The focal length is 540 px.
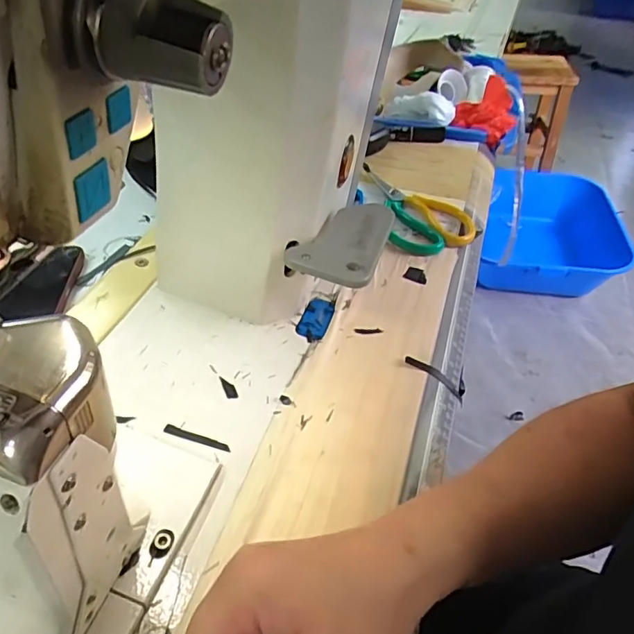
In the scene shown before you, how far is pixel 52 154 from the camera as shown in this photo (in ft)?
0.44

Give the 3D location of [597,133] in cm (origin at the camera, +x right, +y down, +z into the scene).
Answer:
(119.3, -78.0, 228.1)

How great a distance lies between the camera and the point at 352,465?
0.39m

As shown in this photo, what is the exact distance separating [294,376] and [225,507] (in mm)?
125

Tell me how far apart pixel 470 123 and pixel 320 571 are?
72.8cm

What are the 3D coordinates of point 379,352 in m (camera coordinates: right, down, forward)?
(0.055, 0.031, 0.472)

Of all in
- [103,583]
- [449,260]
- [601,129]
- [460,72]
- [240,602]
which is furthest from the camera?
[601,129]

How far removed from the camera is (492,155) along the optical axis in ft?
2.46

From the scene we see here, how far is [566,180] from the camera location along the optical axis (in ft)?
5.86

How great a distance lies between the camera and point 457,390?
0.47m

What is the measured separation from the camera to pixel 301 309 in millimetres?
497

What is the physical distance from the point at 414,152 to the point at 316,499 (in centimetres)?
52.7

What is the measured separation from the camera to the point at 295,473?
384 millimetres

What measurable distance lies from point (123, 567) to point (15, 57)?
289 millimetres

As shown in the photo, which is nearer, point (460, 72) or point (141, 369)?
point (141, 369)

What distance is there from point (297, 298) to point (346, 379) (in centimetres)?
8.7

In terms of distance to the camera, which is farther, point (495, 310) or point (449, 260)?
point (495, 310)

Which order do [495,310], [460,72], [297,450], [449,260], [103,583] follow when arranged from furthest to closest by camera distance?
[495,310] > [460,72] > [449,260] > [297,450] > [103,583]

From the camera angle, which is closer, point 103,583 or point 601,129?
point 103,583

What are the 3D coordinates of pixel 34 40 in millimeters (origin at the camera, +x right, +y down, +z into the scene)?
(-61, -59, 115)

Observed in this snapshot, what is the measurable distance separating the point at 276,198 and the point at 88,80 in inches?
11.54

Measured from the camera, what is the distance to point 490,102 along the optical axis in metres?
0.77

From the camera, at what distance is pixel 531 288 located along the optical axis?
158.5cm
